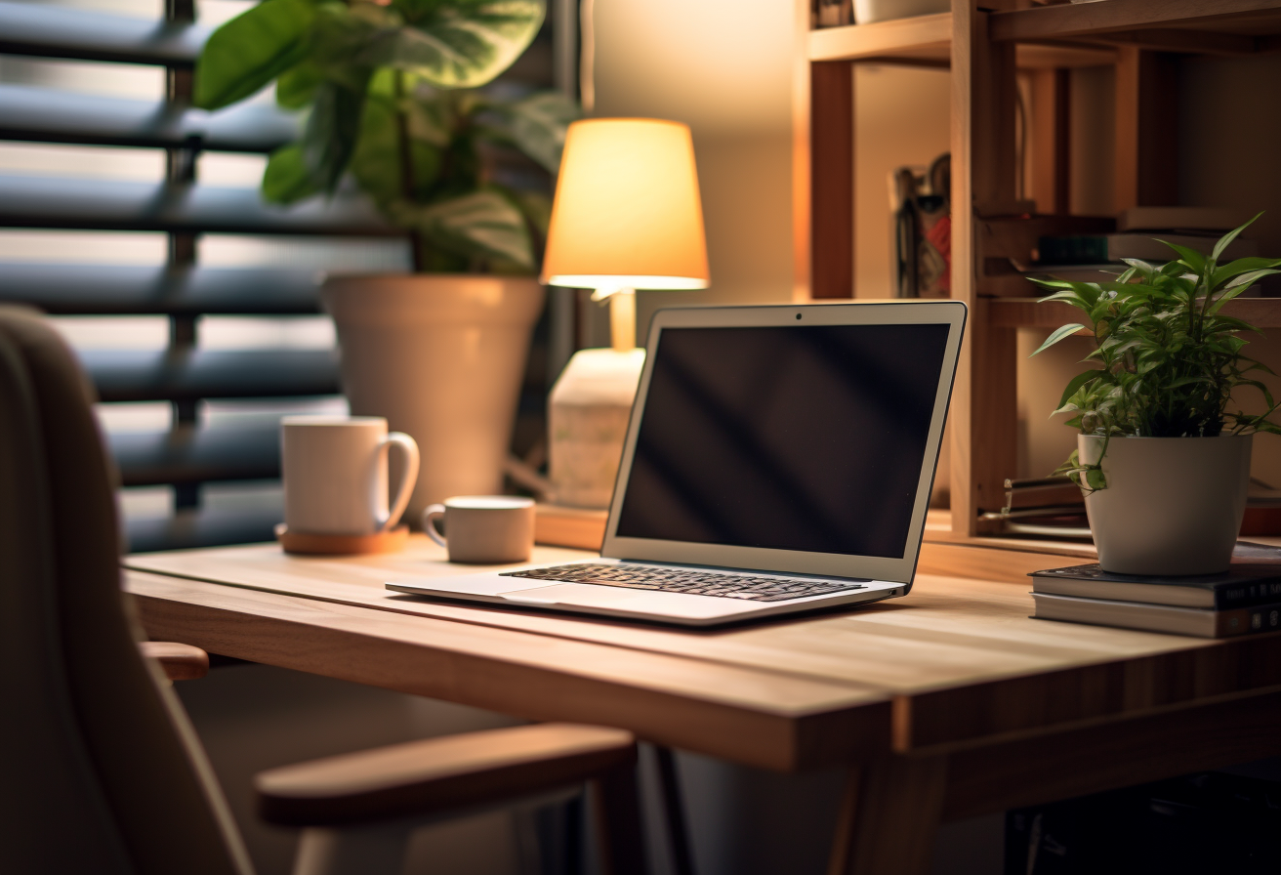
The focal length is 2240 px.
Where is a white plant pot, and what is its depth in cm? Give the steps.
Location: (437, 369)
Edges: (403, 277), (485, 492)
Span in the image = √((485 - 403)² + (492 - 277)²) = 230 px
Actual span ≈ 22.2 cm
Depth = focal length · actual span / span in the image = 2240 · 22.2 / 230 = 216.2 cm
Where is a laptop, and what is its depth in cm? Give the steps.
Location: (761, 471)
Edges: (413, 594), (961, 332)
Span in the image = √((961 - 413)² + (594 - 332)²) = 607 px
Actual span ≈ 46.6 cm
Depth = focal length · actual span / span in the image = 2240 · 46.6 / 607 = 172.0 cm
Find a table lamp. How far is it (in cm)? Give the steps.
Location: (614, 258)
Edges: (579, 504), (640, 119)
Span in the image = √((640 - 579)² + (504 - 119)²) = 390 px
Actual span ≈ 35.1 cm
Depth = focal length · actual span / span in the image = 2240 · 35.1 / 390 = 201.6 cm
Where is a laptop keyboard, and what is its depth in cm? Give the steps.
Location: (686, 580)
Edges: (502, 573), (863, 588)
Span in the image = √((863 - 502)² + (588 - 573)²) = 361 px
Actual span ≈ 26.9 cm
Depth = focal length · actual span / span in the image = 2240 · 26.9 / 361 = 166.9 cm
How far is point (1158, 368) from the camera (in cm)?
157.3
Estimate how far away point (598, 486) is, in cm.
203.4
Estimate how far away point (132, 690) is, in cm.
125.5
